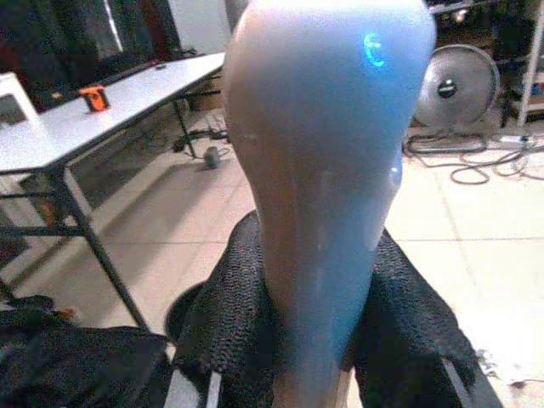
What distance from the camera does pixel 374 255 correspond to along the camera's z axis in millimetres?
59

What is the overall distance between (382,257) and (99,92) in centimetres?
138.5

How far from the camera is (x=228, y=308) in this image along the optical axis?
61mm

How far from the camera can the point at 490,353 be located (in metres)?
0.888

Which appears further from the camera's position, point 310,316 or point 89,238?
point 89,238

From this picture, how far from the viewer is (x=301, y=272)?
0.057m

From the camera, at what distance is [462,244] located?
4.039 ft

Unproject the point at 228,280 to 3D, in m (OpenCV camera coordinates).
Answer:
(-0.009, 0.015, 0.068)

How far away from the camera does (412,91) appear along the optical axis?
2.36 inches

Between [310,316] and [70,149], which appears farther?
[70,149]

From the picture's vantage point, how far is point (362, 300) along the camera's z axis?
0.201 feet

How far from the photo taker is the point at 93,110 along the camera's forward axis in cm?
123.6

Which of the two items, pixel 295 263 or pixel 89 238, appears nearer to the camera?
pixel 295 263

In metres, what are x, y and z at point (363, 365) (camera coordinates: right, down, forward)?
(0.017, 0.030, 0.065)

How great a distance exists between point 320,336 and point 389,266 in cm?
1.8
